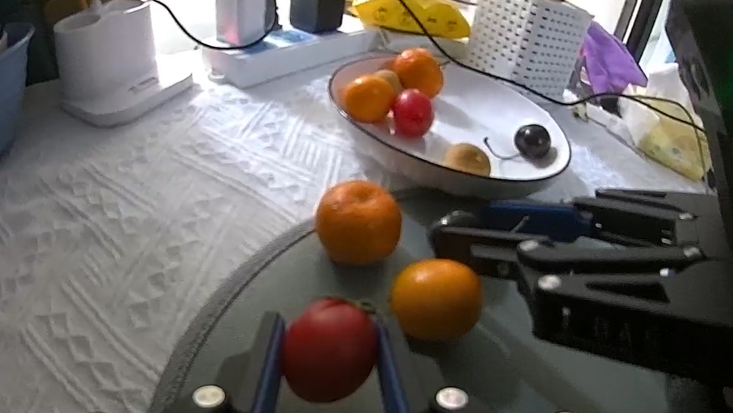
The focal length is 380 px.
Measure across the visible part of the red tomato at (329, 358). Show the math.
True span: about 3.1 cm
Endpoints: (329, 297), (329, 403)
Span in pixels = 403 - 297 = 106 px
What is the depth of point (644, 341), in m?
0.069
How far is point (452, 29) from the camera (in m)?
0.369
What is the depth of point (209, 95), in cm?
27.6
